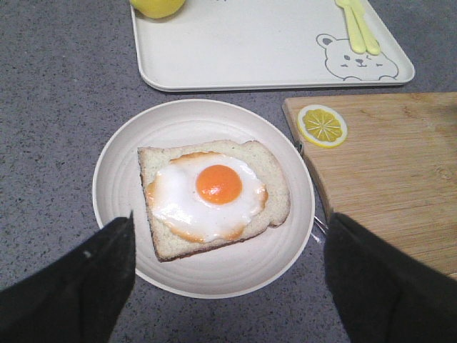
What is the direct line distance between the white tray at 218,44 and the round white plate at 237,269, in inches? Digits only.
Answer: 11.6
How much is the width of the bread, in inches? Digits only.
Answer: 5.2
Camera-to-round white plate range, in inches? Digits only.
Answer: 11.6
